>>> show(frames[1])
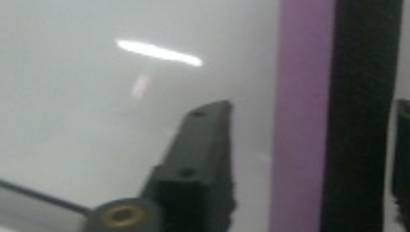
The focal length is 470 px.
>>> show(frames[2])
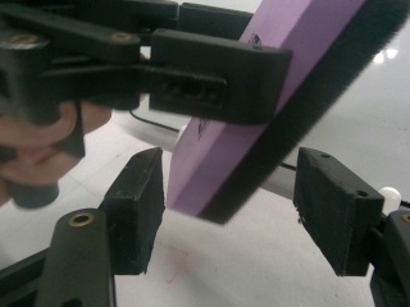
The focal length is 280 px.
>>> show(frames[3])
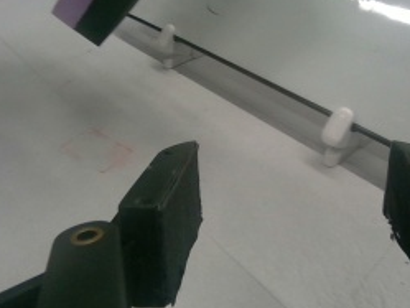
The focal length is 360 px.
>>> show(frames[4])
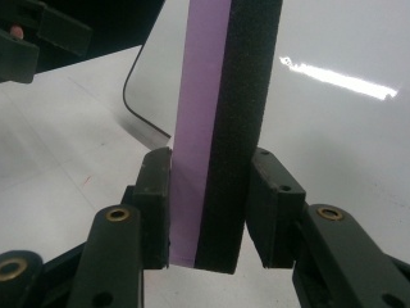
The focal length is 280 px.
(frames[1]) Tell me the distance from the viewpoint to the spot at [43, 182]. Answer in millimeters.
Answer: 191 mm.
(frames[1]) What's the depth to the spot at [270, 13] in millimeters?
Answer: 154 mm.
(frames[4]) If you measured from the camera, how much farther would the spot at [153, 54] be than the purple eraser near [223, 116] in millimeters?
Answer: 220 mm.
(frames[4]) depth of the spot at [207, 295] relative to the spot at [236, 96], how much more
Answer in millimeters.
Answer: 99 mm.
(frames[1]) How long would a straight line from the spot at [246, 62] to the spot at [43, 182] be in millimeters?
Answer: 93 mm.
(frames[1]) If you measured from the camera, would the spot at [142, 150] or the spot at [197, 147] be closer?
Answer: The spot at [197, 147].
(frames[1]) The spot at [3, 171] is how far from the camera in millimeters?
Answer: 197 mm.
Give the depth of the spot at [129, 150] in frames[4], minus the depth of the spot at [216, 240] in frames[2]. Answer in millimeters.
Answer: 89 mm.
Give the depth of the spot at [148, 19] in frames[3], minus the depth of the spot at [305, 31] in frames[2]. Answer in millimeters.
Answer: 247 mm.
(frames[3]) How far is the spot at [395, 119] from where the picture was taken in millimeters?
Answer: 173 mm.
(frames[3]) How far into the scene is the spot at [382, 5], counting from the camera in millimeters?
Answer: 183 mm.
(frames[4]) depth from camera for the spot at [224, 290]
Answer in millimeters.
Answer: 183 mm.
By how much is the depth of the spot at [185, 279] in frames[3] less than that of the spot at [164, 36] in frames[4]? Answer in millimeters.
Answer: 127 mm.
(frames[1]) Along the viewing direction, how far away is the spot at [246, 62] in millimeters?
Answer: 159 mm.
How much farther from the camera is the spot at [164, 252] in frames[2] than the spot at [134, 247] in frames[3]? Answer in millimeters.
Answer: 128 mm.
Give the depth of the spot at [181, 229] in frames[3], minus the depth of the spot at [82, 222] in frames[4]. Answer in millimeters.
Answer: -136 mm.
